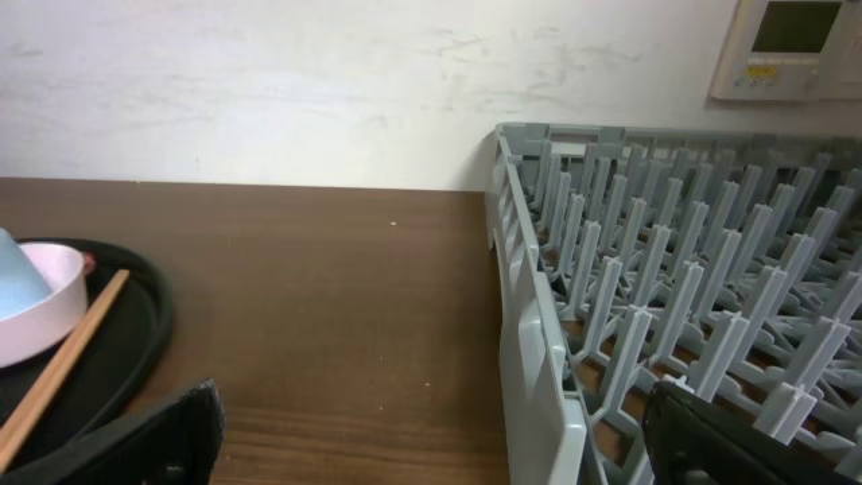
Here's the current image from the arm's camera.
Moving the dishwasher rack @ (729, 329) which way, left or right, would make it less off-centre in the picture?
left
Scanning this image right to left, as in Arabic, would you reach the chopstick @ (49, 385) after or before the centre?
after
